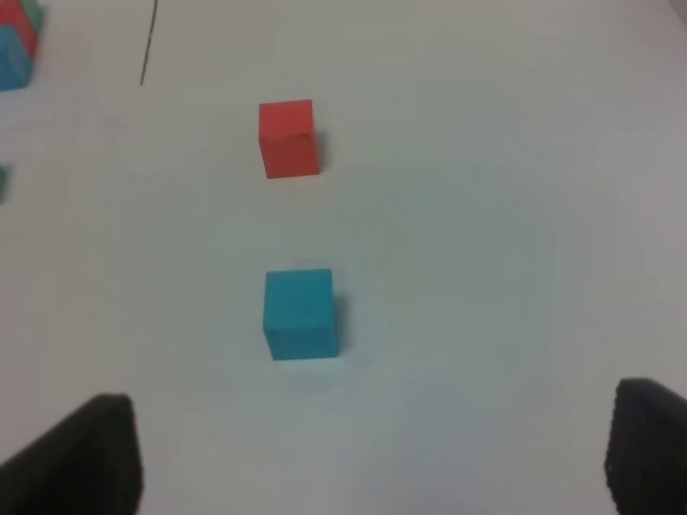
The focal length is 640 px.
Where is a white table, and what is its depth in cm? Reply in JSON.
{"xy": [494, 247], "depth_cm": 42.6}
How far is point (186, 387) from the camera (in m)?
0.383
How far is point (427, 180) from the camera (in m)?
0.470
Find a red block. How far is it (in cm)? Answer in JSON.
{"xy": [288, 138], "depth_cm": 45.2}
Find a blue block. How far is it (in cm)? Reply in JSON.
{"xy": [302, 311], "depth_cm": 36.7}
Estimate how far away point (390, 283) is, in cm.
41.6
